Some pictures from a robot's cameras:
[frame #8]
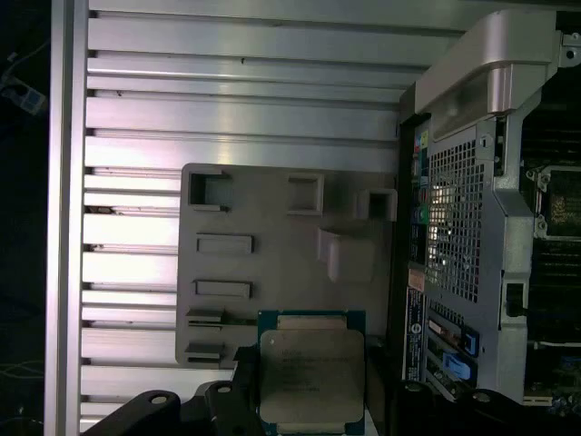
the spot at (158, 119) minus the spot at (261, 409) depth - 22.4 cm.
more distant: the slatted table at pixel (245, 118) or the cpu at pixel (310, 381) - The slatted table.
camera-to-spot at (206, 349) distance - 35.3 cm.
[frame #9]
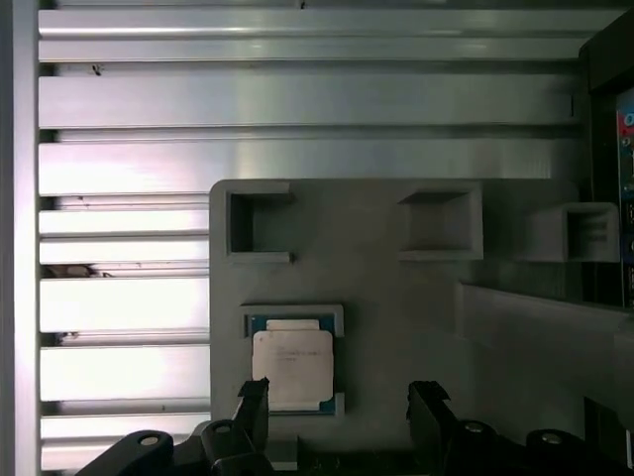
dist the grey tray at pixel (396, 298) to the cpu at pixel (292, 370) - 7.0 cm.
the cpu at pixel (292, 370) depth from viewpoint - 20.8 cm.
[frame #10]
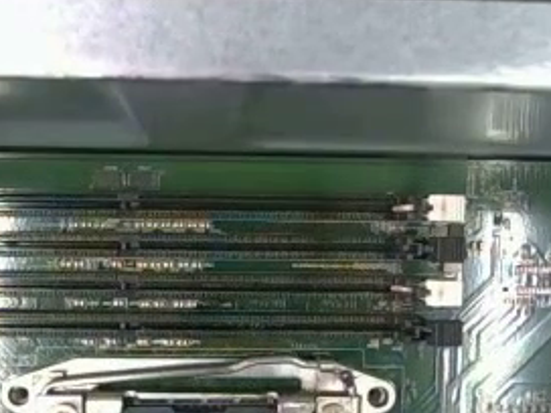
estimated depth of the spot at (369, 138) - 19.9 cm.
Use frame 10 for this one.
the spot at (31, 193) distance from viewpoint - 20.8 cm.
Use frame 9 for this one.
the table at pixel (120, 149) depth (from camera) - 22.8 cm.
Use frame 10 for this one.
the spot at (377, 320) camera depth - 21.3 cm.
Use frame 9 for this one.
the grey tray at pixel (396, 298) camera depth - 22.4 cm.
